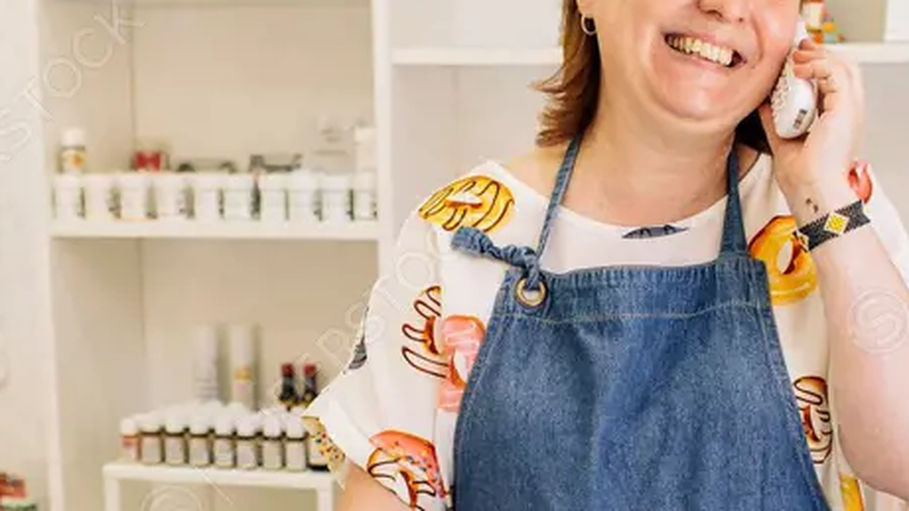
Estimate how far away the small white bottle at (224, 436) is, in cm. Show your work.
Edge pixels: (225, 406), (223, 469)
Physical size ≈ 10.9 cm
Apparent size = √((225 - 223)² + (469 - 406)²) = 63 px
Focal length ≈ 1700 px
Depth = focal length × physical size / apparent size = 1700 × 10.9 / 63 = 294.1 cm
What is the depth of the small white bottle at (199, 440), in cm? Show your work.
Edge pixels: (200, 404), (198, 468)
Physical size ≈ 11.0 cm
Apparent size = √((200 - 198)² + (468 - 404)²) = 64 px
Depth = focal length × physical size / apparent size = 1700 × 11.0 / 64 = 292.2 cm
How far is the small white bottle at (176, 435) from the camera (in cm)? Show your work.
Edge pixels: (175, 405), (175, 466)
Physical size ≈ 10.7 cm
Apparent size = 466 - 405 = 61 px
Depth = focal length × physical size / apparent size = 1700 × 10.7 / 61 = 298.2 cm
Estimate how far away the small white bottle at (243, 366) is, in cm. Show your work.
Edge pixels: (243, 325), (244, 407)
Physical size ≈ 15.5 cm
Apparent size = √((244 - 243)² + (407 - 325)²) = 82 px
Depth = focal length × physical size / apparent size = 1700 × 15.5 / 82 = 321.3 cm
